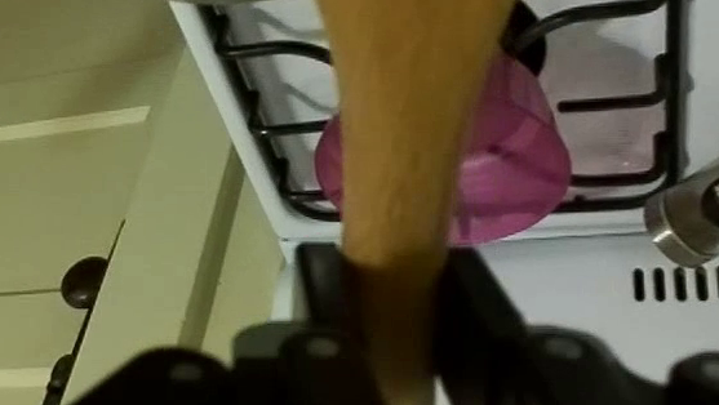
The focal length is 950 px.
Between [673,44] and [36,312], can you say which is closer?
[673,44]

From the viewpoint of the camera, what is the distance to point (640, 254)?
585 millimetres

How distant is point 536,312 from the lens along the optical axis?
0.589 m

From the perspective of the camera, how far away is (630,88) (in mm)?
526

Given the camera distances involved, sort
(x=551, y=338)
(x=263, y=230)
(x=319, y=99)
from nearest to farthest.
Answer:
(x=551, y=338)
(x=319, y=99)
(x=263, y=230)

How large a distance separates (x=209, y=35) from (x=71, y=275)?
17.83 inches

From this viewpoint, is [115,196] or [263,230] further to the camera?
[115,196]

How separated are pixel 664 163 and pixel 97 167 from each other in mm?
710

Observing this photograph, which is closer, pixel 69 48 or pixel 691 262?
pixel 691 262

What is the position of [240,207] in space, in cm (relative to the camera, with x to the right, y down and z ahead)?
(-10.3, 0.4, 81.4)

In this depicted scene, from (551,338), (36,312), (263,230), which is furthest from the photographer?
(36,312)

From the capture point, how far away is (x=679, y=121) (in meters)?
0.526

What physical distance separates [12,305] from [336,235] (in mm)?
500

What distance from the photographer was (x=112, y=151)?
109.3 centimetres

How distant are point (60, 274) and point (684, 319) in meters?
0.646

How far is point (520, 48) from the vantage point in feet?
1.581

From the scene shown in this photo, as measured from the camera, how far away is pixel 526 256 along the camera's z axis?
60.3 cm

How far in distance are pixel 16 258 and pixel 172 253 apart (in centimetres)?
33.2

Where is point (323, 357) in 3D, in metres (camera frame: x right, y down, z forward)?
(-0.005, 0.021, 0.125)

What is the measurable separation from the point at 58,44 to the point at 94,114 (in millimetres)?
213

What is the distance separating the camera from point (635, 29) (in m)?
0.498

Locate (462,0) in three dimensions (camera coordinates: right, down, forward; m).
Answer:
(0.014, -0.029, 0.140)

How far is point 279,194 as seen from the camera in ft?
1.933
